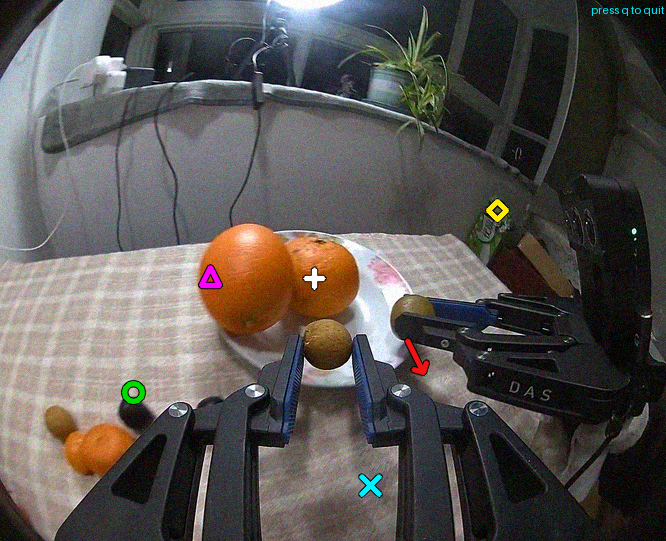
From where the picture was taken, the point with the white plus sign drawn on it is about 18.7cm away.
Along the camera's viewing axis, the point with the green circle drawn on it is 12.9cm out.
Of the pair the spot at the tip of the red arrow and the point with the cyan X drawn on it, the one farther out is the spot at the tip of the red arrow.
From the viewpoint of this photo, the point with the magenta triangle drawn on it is 13.6cm away.
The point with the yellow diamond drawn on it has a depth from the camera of 68.2cm.
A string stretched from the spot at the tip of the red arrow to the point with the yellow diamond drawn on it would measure 73.1cm.
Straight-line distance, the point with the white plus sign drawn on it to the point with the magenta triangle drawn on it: 7.7cm.
